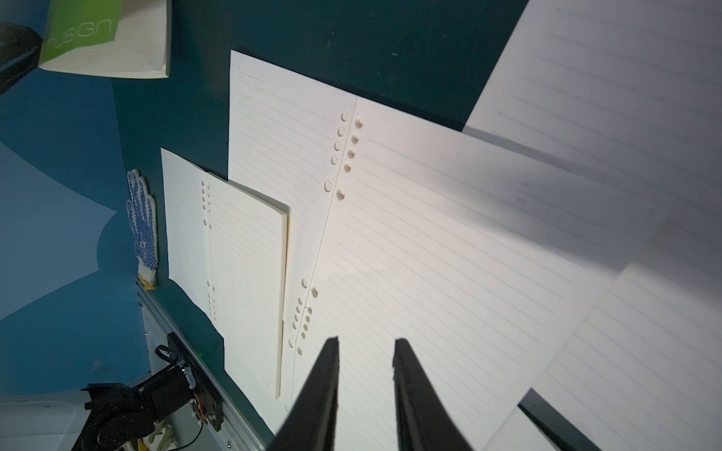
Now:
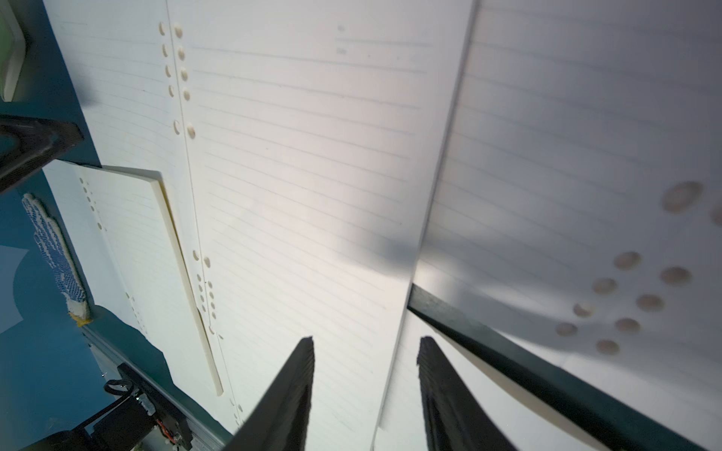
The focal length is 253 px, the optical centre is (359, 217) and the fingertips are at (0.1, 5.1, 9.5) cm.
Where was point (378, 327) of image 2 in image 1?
[484, 410]
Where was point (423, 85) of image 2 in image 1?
[595, 255]
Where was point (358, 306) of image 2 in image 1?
[467, 386]
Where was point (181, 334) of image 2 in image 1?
[255, 334]
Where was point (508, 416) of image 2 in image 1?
out of view
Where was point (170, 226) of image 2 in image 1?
[284, 251]
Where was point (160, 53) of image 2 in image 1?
[334, 131]
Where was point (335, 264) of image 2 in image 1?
[456, 346]
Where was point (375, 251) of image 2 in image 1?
[503, 352]
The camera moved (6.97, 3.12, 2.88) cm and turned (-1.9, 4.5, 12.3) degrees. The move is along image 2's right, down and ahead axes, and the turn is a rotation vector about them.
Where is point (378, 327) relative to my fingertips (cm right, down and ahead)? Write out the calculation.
Same point in image 1: (484, 410)
Lens distortion: small
Without the rotation = (484, 410) rotated by (1.9, -4.5, -12.3) degrees = (492, 363)
Parallax in x = 492 - 378 = 114 px
Pixels from centre = 492 - 359 = 133 px
Depth = (focal length · move right - pixels from centre · move ahead) / parallax = (253 · 6.97 - 133 · 2.88) / 114 = (1763.41 - 383.04) / 114 = 1380.37 / 114 = 12.1 cm
Right of the camera ≈ 0.9 cm
Down from the camera ≈ 4.9 cm
From the fingertips = (right, down, depth) - fingertips = (0.9, 4.9, 12.1) - (0.1, 5.1, 9.5) = (0.8, -0.2, 2.6) cm
Between the fingers? no
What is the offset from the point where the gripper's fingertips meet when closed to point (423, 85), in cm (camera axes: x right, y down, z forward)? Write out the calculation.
Same point in image 1: (595, 255)
Lens distortion: small
Without the rotation = (595, 255) rotated by (1.9, -4.5, -12.3) degrees = (562, 199)
Parallax in x = 562 - 423 = 139 px
Pixels from centre = 562 - 359 = 203 px
Depth = (focal length · move right - pixels from centre · move ahead) / parallax = (253 · 6.97 - 203 · 2.88) / 139 = (1763.41 - 584.64) / 139 = 1178.77 / 139 = 8.5 cm
Right of the camera ≈ 2.2 cm
Down from the camera ≈ -4.1 cm
From the fingertips = (right, down, depth) - fingertips = (2.2, -4.1, 8.5) - (0.1, 5.1, 9.5) = (2.1, -9.2, -1.0) cm
Between the fingers? no
